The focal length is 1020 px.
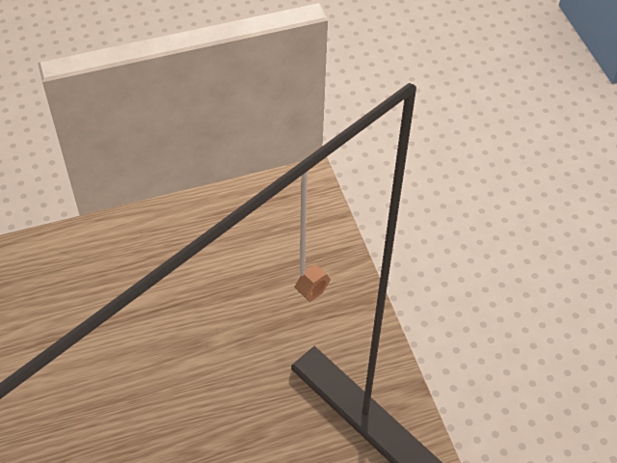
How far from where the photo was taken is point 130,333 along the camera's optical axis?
95.9 centimetres

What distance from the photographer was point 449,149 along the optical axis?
86.86 inches

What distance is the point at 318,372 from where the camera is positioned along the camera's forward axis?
924 mm

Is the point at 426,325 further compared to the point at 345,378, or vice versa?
the point at 426,325

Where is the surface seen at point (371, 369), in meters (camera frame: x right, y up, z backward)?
(0.052, -0.113, -0.832)

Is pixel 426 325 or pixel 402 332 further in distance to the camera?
pixel 426 325

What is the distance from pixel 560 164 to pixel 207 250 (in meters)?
1.34

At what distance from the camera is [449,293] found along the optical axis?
78.37 inches

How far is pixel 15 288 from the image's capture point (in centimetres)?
98.5

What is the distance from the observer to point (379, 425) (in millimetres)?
895

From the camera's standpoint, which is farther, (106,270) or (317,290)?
(106,270)

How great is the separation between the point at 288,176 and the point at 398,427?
0.43 meters

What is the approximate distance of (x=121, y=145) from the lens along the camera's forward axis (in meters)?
1.62

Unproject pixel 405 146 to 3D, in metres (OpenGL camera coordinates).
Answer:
(0.057, 0.051, -0.604)

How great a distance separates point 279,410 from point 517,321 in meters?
1.13

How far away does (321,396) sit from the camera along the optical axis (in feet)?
3.01

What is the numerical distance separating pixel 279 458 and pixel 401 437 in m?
0.11
